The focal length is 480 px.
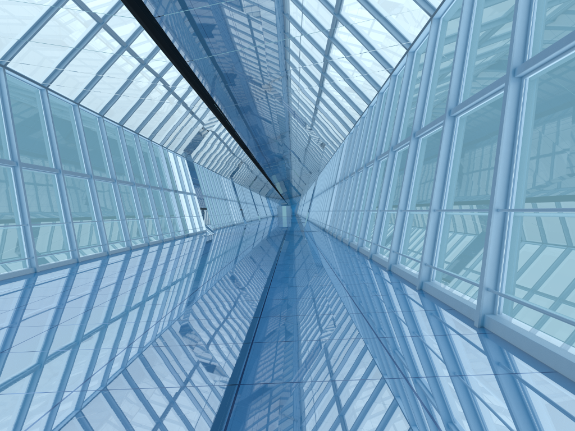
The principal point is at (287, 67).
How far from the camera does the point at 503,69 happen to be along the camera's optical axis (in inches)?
1365

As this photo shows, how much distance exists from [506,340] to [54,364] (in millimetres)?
3343

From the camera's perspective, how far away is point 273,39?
8216mm

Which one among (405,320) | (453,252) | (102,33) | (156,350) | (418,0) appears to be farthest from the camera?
(453,252)

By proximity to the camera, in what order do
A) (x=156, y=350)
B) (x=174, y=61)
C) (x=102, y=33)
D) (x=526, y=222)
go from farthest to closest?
(x=526, y=222) → (x=174, y=61) → (x=102, y=33) → (x=156, y=350)

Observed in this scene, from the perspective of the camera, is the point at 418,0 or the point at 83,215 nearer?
the point at 418,0

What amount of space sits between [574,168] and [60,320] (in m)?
36.7

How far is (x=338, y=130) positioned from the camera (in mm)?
20976

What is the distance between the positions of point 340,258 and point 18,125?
33.4m

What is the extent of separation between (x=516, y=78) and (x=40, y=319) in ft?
18.1

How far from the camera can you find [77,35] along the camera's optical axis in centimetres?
760

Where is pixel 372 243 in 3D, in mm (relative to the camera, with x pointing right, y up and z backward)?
(1747, -3648, -9825)

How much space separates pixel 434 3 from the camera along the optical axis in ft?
27.6

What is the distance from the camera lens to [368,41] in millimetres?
9668

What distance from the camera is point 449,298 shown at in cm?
494

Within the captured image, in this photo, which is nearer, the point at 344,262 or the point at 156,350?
the point at 156,350

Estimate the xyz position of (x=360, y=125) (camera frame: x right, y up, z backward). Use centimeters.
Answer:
(285, -227, -1862)

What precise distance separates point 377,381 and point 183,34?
533 centimetres

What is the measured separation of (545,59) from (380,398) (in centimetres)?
295

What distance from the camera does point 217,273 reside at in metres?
8.43

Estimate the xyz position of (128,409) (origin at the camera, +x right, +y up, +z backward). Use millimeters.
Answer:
(-860, -1858, -2577)

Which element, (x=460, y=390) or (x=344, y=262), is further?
(x=344, y=262)

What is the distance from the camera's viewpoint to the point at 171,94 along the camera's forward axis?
1106 cm
